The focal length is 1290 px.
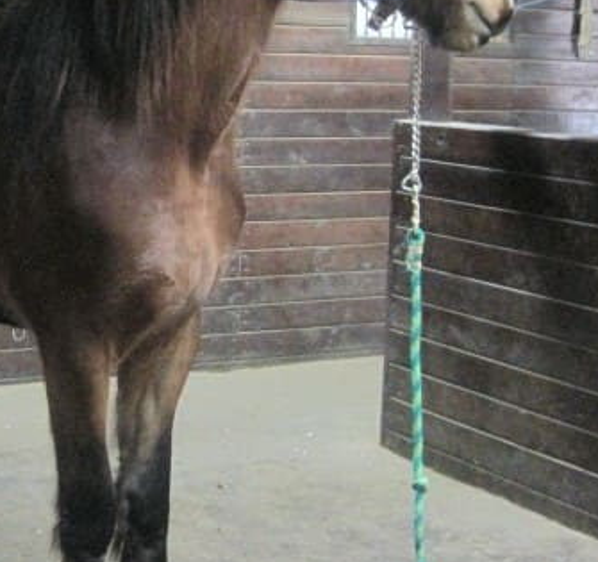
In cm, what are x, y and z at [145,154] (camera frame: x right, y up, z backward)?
(-25, 21, -212)

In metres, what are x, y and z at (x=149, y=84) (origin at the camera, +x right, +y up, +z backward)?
(-0.25, 0.32, -2.10)

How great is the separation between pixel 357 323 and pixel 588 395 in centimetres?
215

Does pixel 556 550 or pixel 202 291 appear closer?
pixel 202 291

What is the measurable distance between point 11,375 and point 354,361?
4.65 feet

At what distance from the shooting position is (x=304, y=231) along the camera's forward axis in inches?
207

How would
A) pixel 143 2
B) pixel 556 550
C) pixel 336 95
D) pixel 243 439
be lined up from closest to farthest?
1. pixel 143 2
2. pixel 556 550
3. pixel 243 439
4. pixel 336 95

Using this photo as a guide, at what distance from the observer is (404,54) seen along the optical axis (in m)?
5.42

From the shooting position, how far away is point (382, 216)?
5439mm

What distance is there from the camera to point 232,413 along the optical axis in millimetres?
4462

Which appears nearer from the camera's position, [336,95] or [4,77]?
[4,77]

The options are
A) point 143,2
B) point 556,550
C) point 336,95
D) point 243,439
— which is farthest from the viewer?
point 336,95

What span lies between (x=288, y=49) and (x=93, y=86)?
3.08 m

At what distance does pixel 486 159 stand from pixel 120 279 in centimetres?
173

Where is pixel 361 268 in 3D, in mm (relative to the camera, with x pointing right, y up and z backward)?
(259, 53, -5396)

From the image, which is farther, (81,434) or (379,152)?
(379,152)

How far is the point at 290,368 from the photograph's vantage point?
5.17m

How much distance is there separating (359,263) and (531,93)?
3.91 feet

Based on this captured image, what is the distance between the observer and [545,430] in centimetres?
347

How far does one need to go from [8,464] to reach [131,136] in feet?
6.44

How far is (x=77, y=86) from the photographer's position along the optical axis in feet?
7.06

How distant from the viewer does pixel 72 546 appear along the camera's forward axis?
89.7 inches

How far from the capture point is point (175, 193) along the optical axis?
2.14 metres
